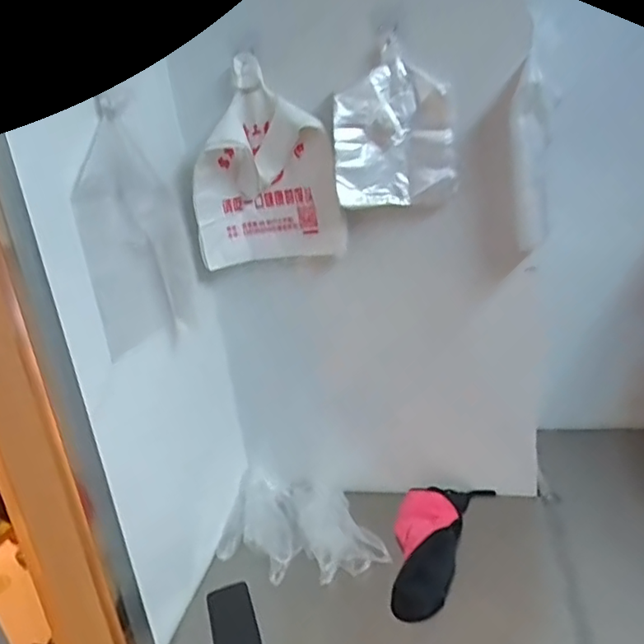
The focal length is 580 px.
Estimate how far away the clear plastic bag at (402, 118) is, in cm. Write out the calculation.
Edges: (395, 29), (395, 205)
Real size ≈ 26.8 cm
Size in pixels = 205 - 29 = 176 px
Distance from the camera = focal length × real size / size in pixels = 580 × 26.8 / 176 = 88.3 cm
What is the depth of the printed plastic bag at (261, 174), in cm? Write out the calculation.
Edges: (245, 51), (245, 263)
Real size ≈ 35.3 cm
Size in pixels = 263 - 51 = 212 px
Distance from the camera = focal length × real size / size in pixels = 580 × 35.3 / 212 = 96.6 cm
